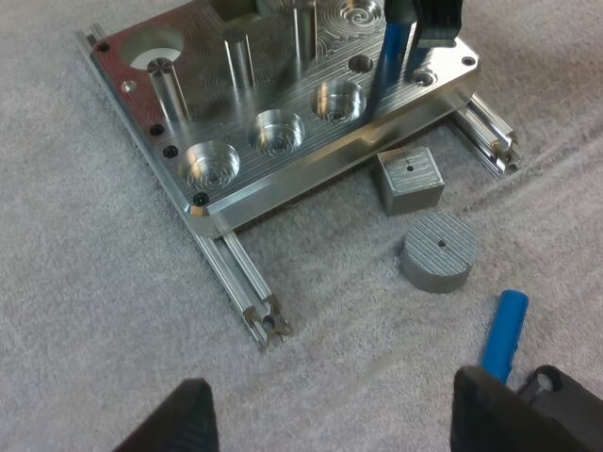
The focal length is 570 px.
<question>Give me the width of the grey square block at pixel (409,180), please.
[A] 192 millimeters
[B] 46 millimeters
[C] 75 millimeters
[D] 120 millimeters</question>
<answer>[B] 46 millimeters</answer>
<question>Give me the width of the grey round disc at pixel (437,250), please.
[A] 33 millimeters
[B] 70 millimeters
[C] 48 millimeters
[D] 102 millimeters</question>
<answer>[C] 48 millimeters</answer>
<question>Depth to the blue cylinder at pixel (396,57), please.
[A] 745 millimeters
[B] 247 millimeters
[C] 429 millimeters
[D] 142 millimeters</question>
<answer>[C] 429 millimeters</answer>
<question>How much distance separates the camera from the metal fixture at pixel (284,141)?
[A] 615 millimeters
[B] 1442 millimeters
[C] 402 millimeters
[D] 942 millimeters</question>
<answer>[C] 402 millimeters</answer>
